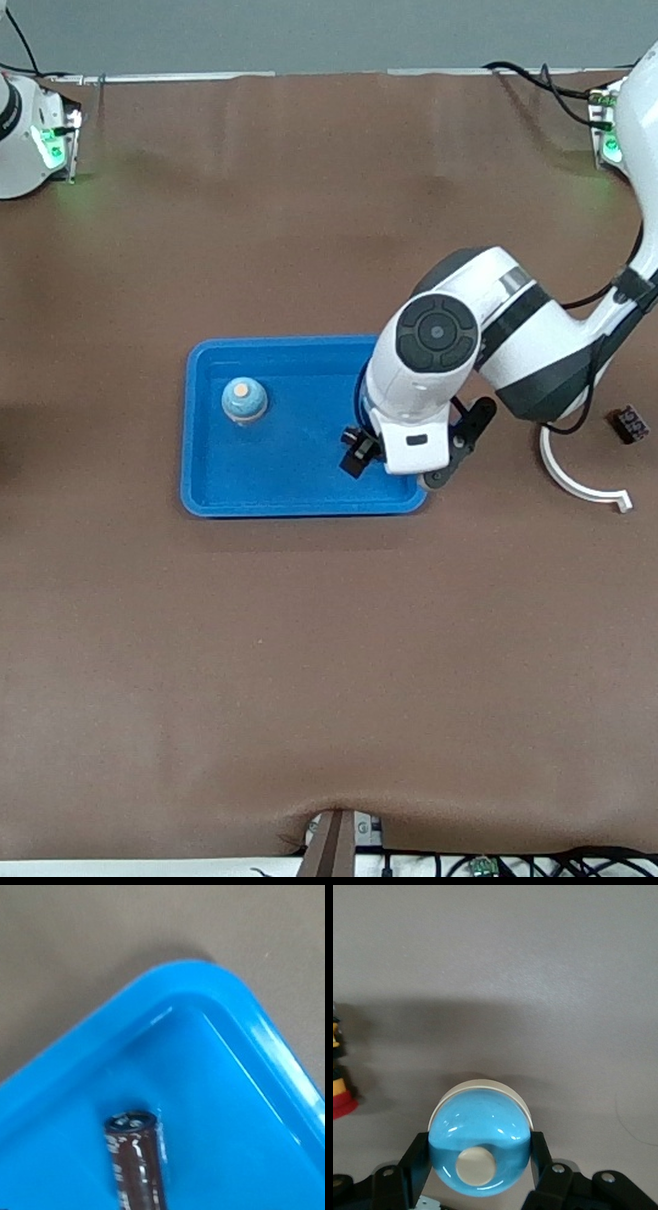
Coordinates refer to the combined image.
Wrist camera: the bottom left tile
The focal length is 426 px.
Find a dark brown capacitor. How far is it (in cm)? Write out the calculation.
Pixel: (136, 1172)
Opposite edges: (114, 1174), (161, 1168)
Size in the image = sqrt((161 - 114)^2 + (1174 - 1168)^2) = 47 px
Real size: about 2.6 cm
Depth = focal length * real size / size in the image = 426 * 2.6 / 47 = 23.6 cm
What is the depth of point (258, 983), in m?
0.219
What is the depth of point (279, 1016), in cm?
22.4
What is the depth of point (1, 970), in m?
0.222
